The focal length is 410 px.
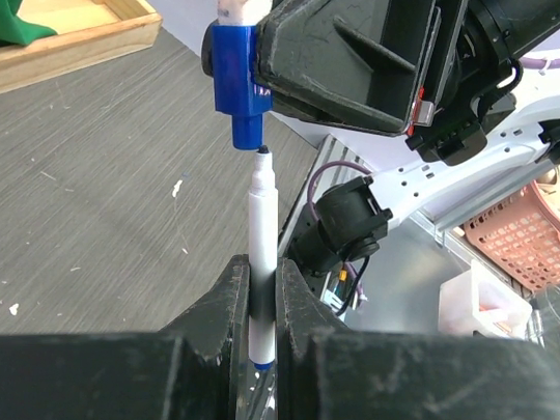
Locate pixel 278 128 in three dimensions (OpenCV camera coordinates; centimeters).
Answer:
(-0.3, -14.6, 73.0)

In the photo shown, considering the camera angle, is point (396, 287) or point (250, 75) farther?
point (396, 287)

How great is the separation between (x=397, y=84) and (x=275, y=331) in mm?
103

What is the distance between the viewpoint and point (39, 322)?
1.157 ft

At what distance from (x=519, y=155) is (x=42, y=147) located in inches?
20.83

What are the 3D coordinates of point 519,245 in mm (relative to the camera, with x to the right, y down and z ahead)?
(487, 72, 838)

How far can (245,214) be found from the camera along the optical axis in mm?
568

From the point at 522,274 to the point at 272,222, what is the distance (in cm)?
94.3

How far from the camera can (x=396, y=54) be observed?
0.16m

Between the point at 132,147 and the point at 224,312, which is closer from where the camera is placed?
the point at 224,312

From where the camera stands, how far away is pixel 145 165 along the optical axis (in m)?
0.52

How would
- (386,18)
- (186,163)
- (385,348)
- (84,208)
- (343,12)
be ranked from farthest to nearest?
(186,163), (84,208), (386,18), (343,12), (385,348)

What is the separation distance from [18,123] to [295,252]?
1.210ft

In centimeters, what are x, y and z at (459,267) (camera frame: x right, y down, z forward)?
(35.7, 11.4, 81.5)

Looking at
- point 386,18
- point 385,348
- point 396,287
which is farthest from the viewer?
point 396,287

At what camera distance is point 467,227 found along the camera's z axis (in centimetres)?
88.3

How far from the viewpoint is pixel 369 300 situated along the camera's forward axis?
61.4 cm

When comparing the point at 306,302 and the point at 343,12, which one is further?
the point at 343,12

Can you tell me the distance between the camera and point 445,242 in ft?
2.74

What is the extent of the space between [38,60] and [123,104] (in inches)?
4.49

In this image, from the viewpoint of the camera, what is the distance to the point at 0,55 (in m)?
0.42

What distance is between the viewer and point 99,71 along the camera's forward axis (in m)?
0.56

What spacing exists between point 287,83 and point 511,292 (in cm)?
73.5
